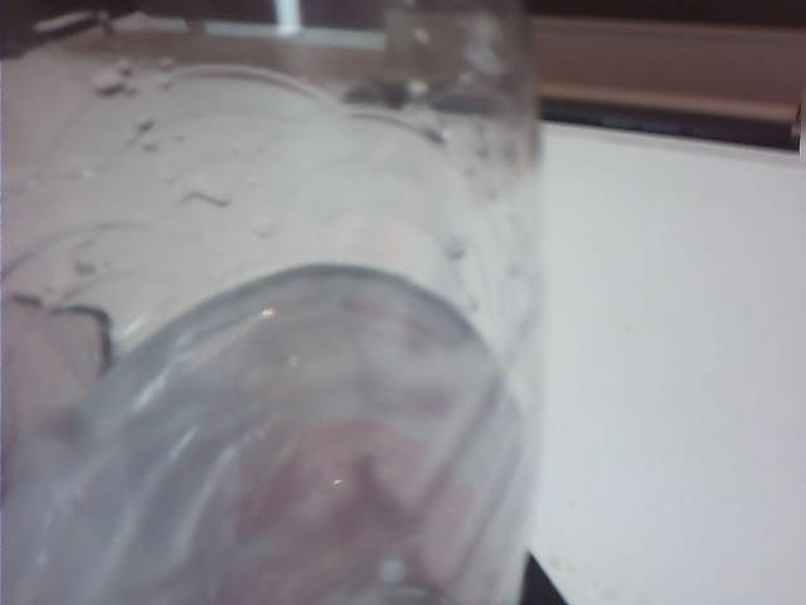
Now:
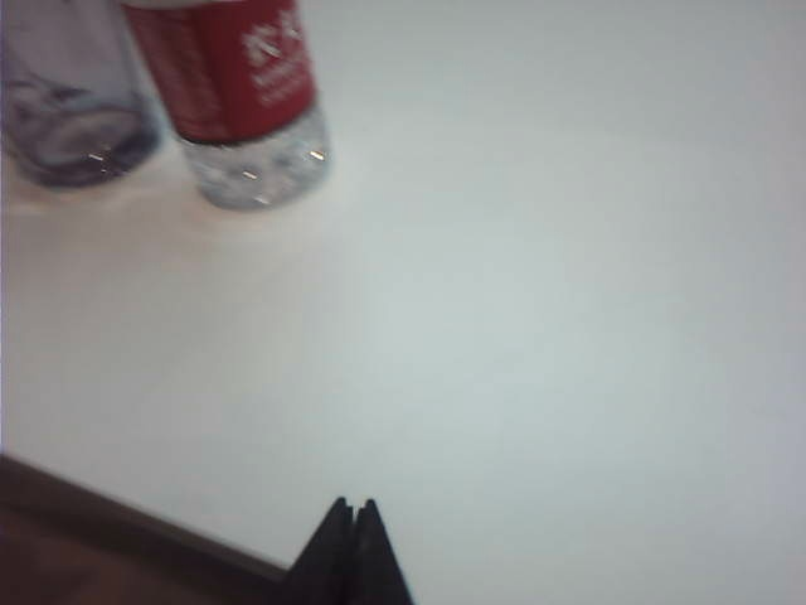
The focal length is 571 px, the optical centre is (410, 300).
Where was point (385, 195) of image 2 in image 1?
out of view
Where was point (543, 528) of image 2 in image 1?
out of view
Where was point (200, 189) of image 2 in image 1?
out of view
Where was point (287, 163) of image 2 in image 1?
out of view
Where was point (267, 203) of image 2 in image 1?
out of view
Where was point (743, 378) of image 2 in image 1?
out of view
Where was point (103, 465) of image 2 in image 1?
out of view
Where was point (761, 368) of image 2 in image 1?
out of view
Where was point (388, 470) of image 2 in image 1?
out of view
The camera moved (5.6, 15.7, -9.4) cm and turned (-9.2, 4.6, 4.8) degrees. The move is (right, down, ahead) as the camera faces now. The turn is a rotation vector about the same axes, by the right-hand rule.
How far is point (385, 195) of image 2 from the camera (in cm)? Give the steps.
Match in image 1: out of view, so can't triangulate
Depth by eye: about 25.2 cm
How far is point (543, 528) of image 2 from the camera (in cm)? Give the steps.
Match in image 1: out of view, so can't triangulate
Depth by eye: about 15.4 cm
